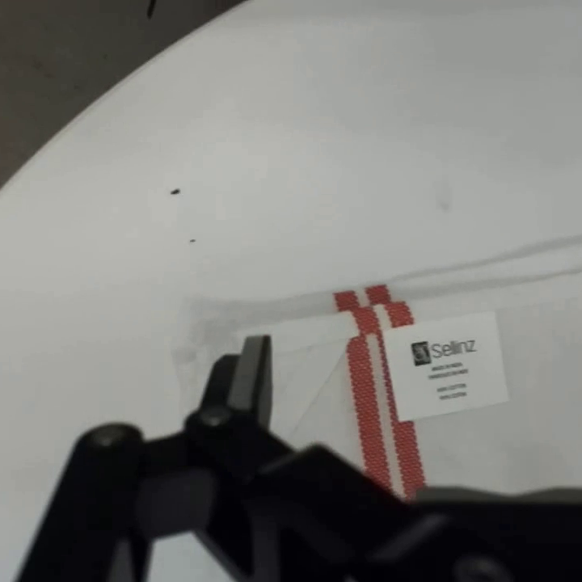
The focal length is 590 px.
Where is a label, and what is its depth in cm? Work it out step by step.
Position in the image: (449, 367)
Edge pixels: (391, 376), (502, 355)
Apparent size = sqrt((502 - 391)^2 + (376 - 355)^2) = 113 px
Physical size ≈ 5.1 cm
Depth = focal length * physical size / apparent size = 590 * 5.1 / 113 = 26.6 cm
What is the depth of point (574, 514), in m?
0.094
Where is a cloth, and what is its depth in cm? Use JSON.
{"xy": [546, 436], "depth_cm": 26.6}
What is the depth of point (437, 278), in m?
0.268
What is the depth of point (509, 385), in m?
0.266
